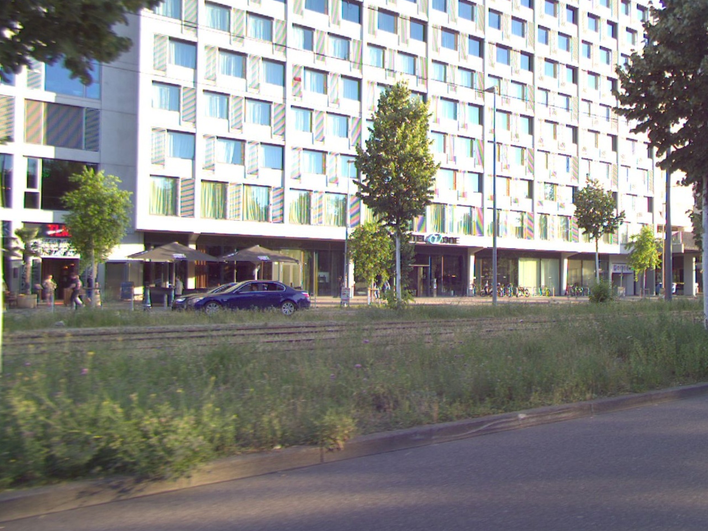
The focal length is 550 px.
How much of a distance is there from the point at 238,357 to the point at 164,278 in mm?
31787

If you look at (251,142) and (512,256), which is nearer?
(251,142)

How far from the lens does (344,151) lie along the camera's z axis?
134ft

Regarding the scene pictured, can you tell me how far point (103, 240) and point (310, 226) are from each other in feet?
47.3

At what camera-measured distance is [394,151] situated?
17.5 metres

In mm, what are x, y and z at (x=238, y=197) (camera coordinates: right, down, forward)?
(-7536, -4396, 37692)

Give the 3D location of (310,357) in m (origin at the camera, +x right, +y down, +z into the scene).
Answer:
(-0.60, 1.26, 7.94)

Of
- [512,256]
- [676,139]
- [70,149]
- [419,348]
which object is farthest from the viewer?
[512,256]

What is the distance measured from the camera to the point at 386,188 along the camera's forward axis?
58.6ft

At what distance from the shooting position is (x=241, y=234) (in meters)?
39.9

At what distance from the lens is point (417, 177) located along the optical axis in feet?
57.4

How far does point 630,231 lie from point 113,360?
154 ft

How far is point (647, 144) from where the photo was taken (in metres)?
9.20

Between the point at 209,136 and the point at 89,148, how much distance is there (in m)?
6.93

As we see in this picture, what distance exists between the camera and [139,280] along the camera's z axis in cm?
3698

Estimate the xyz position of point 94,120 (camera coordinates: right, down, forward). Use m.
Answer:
(-15.79, -8.62, 36.18)

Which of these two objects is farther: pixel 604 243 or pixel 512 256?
pixel 512 256

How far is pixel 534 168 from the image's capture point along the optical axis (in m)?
48.4

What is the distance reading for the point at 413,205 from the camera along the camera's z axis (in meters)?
18.1

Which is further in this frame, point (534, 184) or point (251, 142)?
point (534, 184)

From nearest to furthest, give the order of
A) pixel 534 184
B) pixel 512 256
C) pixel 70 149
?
pixel 70 149, pixel 534 184, pixel 512 256

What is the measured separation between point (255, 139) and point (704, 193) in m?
32.7

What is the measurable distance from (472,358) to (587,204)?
19543mm
